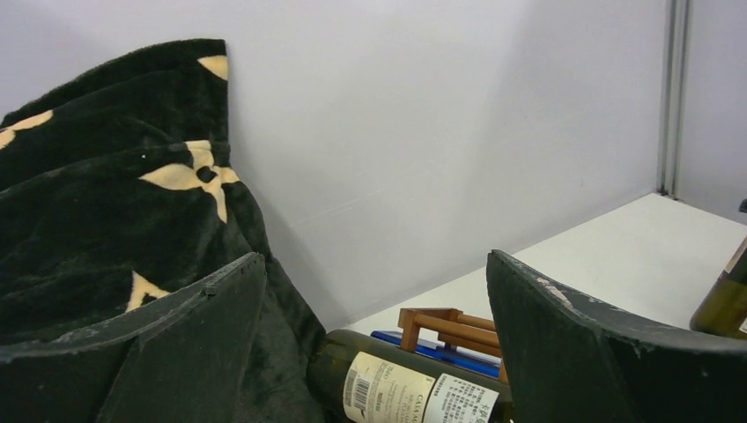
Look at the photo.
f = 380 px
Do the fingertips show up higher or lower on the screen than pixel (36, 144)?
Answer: In the camera image, the fingertips appear lower than pixel (36, 144).
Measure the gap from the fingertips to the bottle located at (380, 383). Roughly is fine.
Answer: Distance is 20 centimetres.
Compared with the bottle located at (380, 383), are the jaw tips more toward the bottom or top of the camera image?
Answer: The jaw tips are closer to the top edge than the bottle located at (380, 383).
